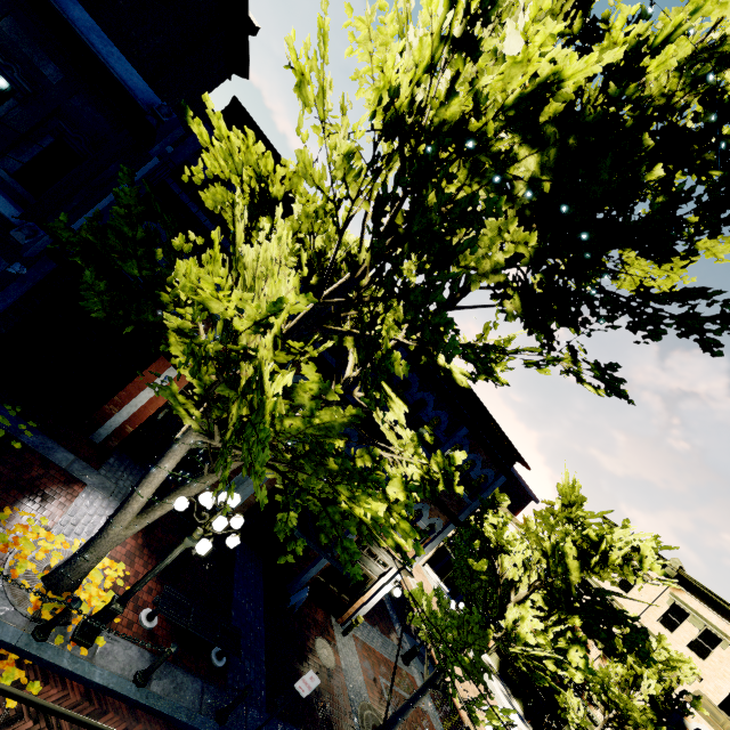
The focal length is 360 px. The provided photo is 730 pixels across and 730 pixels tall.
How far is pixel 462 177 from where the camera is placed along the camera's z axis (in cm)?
504

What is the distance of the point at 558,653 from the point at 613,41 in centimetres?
1273

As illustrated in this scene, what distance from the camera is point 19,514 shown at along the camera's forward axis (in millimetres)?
7285

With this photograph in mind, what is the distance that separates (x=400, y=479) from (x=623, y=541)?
783 cm

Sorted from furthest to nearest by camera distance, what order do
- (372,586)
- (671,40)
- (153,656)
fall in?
(372,586), (153,656), (671,40)

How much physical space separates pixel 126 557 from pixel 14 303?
7087mm

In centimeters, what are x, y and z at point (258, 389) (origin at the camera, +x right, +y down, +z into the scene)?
(-135, 31, 463)

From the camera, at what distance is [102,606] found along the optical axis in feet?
23.9

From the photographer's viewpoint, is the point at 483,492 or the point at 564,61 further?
the point at 483,492

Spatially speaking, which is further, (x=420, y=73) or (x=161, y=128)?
(x=161, y=128)

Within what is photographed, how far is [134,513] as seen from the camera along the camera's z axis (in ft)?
22.6

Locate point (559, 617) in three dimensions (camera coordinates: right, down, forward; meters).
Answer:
(5.37, 6.98, 10.09)

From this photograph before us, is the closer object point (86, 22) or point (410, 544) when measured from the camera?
point (410, 544)

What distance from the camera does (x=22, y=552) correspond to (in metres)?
6.81

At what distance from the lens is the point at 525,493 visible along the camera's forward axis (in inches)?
1944

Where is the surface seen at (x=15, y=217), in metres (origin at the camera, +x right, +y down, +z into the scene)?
(-7.07, -2.99, 7.38)

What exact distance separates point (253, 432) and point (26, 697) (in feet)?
9.69

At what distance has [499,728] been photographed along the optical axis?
31.1 feet

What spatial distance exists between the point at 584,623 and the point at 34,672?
1246cm

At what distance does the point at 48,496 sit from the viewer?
8.14m

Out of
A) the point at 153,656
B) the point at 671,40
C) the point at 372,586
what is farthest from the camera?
the point at 372,586

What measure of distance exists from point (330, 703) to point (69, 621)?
25.9ft

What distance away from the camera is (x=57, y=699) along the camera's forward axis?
19.1 feet
